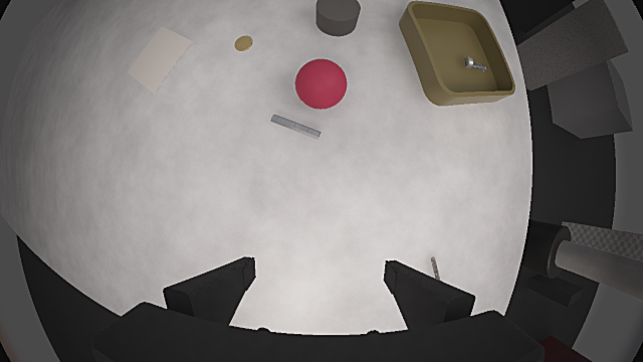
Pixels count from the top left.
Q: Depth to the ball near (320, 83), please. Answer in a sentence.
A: The camera is 16.1 cm from the ball near (320, 83).
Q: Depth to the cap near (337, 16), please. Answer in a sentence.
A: The camera is 17.6 cm from the cap near (337, 16).
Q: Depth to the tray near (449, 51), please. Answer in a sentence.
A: The camera is 20.5 cm from the tray near (449, 51).
